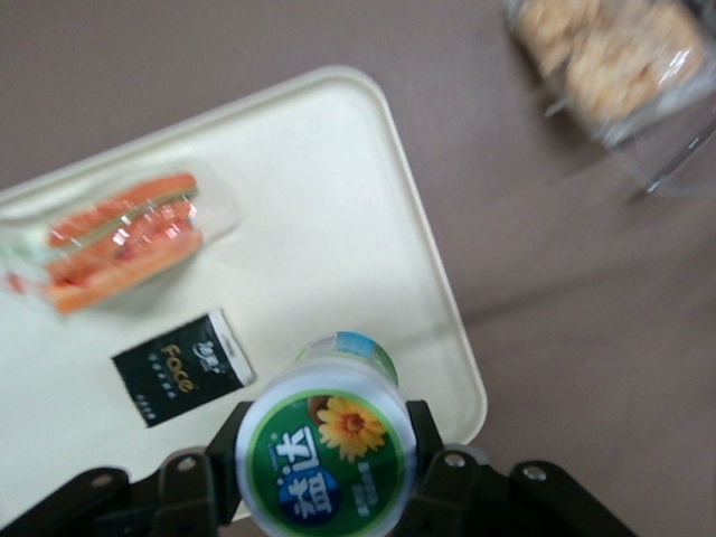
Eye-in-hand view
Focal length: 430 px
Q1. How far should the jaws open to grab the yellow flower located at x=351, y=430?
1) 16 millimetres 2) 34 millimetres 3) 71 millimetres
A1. 1) 16 millimetres

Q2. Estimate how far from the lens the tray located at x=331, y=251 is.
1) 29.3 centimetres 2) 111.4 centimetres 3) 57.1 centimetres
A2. 1) 29.3 centimetres

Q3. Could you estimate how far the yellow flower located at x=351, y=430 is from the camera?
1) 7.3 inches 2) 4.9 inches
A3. 2) 4.9 inches

